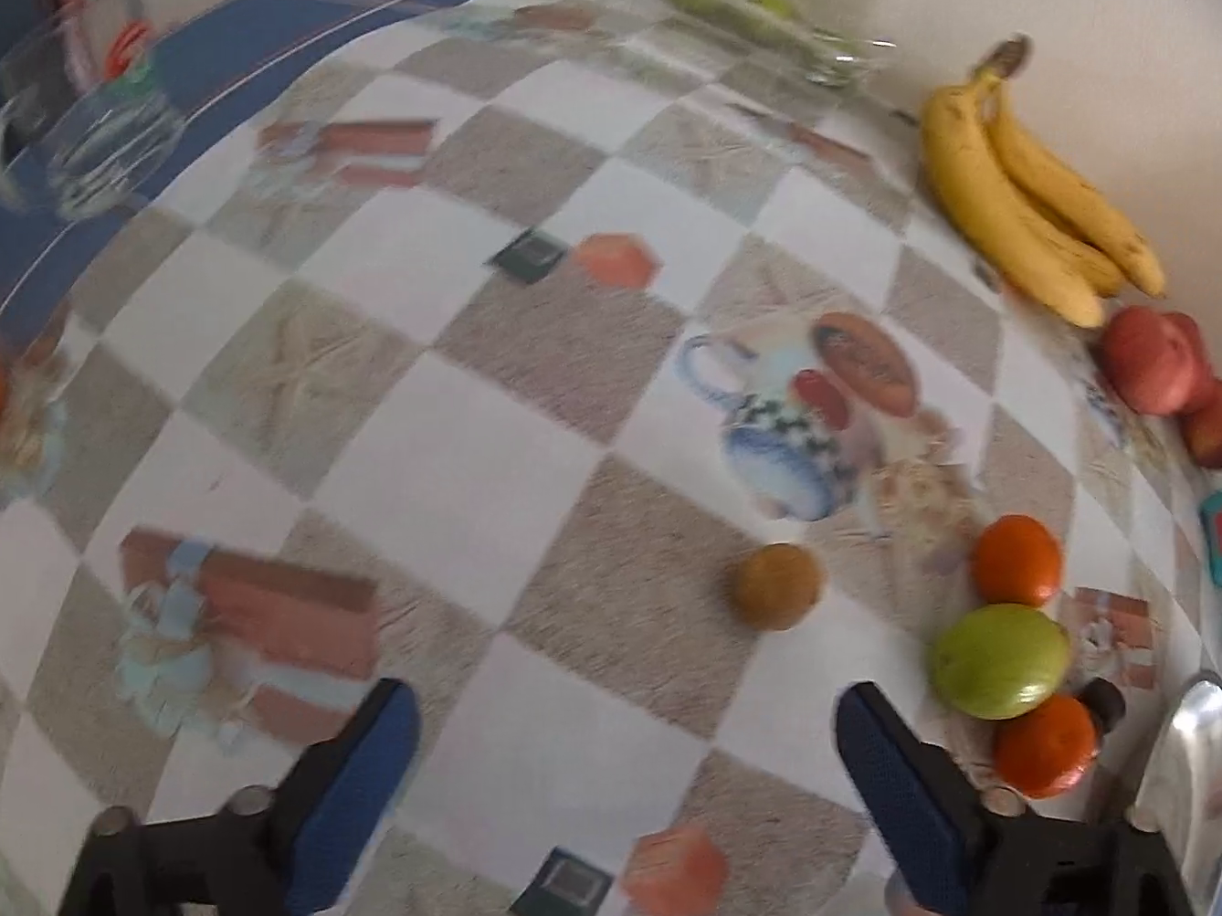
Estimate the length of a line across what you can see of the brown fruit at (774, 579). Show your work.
Physical size: about 2.4 cm
Edges: (774, 543), (774, 631)
Apparent size = 631 - 543 = 88 px
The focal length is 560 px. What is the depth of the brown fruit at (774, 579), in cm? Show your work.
Distance from the camera = focal length * physical size / apparent size = 560 * 2.4 / 88 = 15.3 cm
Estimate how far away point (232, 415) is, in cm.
14.2
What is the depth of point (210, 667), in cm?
12.1
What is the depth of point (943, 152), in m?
0.22
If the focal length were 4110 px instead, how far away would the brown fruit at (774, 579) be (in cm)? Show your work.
Distance from the camera = focal length * physical size / apparent size = 4110 * 2.4 / 88 = 112.1 cm
